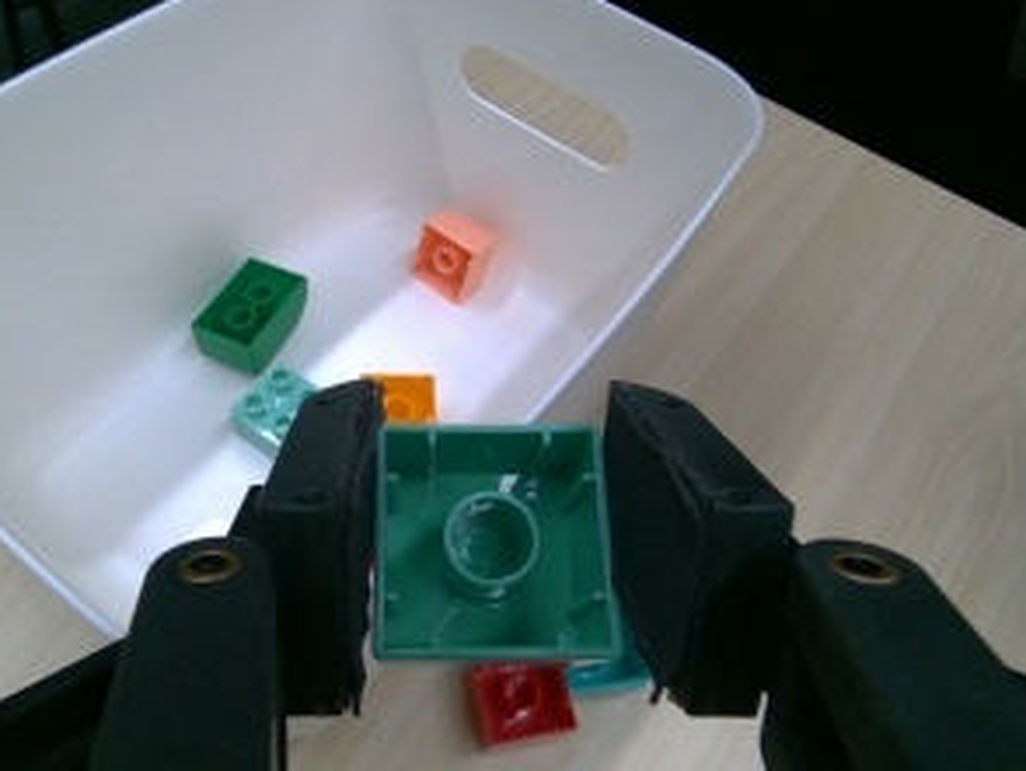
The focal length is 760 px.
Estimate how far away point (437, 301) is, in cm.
37.7
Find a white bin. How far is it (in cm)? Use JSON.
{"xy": [266, 123], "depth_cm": 31.5}
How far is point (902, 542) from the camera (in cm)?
33.4
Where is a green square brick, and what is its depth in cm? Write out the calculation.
Position in the image: (246, 322)
Edge pixels: (223, 291), (285, 341)
Apparent size = sqrt((285 - 223)^2 + (341 - 291)^2) = 80 px
True size: about 3.7 cm
Depth = focal length * true size / apparent size = 760 * 3.7 / 80 = 35.1 cm
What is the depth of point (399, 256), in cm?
38.8
